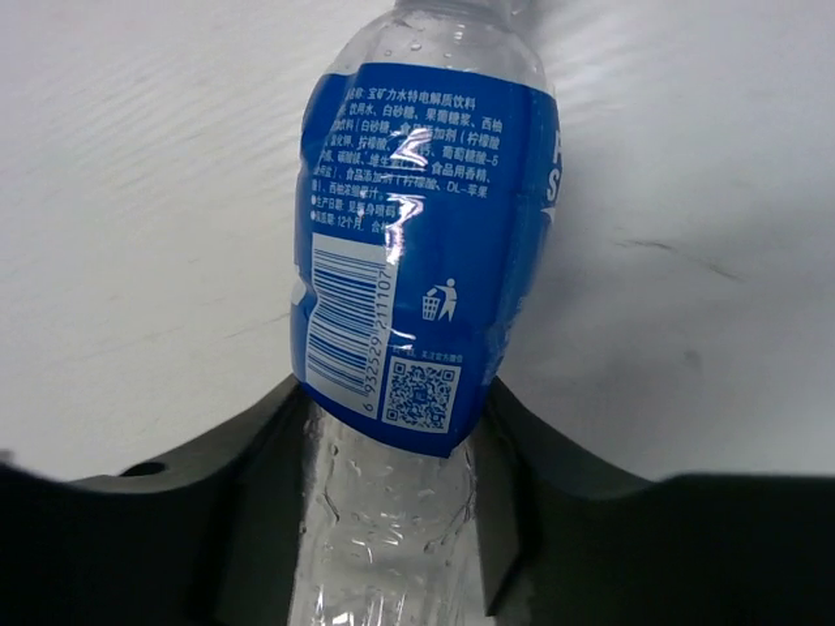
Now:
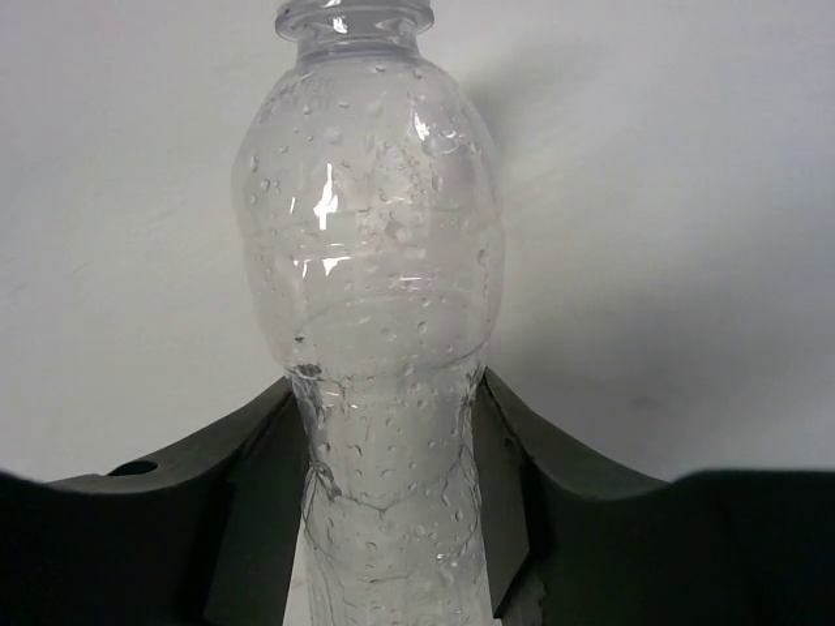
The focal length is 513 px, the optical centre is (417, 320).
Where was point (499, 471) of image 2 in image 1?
on the gripper
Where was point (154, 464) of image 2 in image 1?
on the gripper
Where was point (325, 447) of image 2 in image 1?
moved
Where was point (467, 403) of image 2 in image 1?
moved
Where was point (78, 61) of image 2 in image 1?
out of view
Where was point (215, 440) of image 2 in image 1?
on the gripper
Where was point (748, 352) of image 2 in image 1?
out of view
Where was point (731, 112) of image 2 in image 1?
out of view
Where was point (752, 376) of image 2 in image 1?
out of view
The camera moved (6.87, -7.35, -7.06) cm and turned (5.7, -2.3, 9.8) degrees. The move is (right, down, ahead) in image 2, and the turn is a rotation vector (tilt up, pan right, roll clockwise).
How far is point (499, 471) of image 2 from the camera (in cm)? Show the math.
Match in image 1: it moves with the camera, so can't triangulate
Depth: about 10.1 cm
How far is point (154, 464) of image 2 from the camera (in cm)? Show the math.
Match in image 1: it moves with the camera, so can't triangulate
Depth: about 7.6 cm
